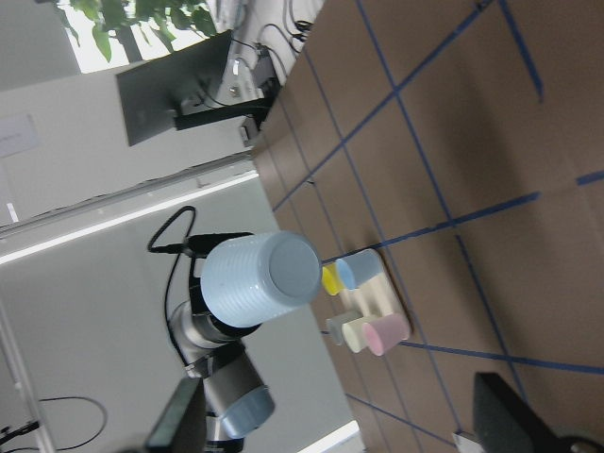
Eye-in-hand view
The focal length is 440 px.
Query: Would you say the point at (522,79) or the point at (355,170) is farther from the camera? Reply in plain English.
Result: It would be the point at (355,170).
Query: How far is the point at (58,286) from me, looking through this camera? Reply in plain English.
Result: The depth is 2.4 m.
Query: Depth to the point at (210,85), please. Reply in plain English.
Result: Close to 1.3 m.
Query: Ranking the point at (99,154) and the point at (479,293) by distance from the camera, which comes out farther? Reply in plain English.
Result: That's the point at (99,154).
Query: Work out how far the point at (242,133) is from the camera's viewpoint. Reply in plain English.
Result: Looks like 1.6 m.
